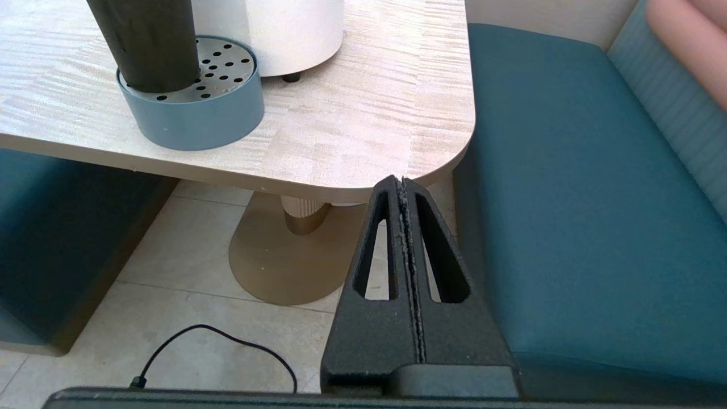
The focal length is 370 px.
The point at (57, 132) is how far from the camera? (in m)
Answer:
Approx. 0.336 m.
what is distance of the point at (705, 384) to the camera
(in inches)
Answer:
Approx. 22.1 in.
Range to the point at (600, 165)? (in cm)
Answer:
Approx. 83.7 cm.
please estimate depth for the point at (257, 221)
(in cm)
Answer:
Approx. 119.0 cm.
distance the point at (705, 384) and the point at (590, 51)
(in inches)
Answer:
Approx. 41.3 in.
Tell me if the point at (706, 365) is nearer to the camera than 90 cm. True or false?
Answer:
True.
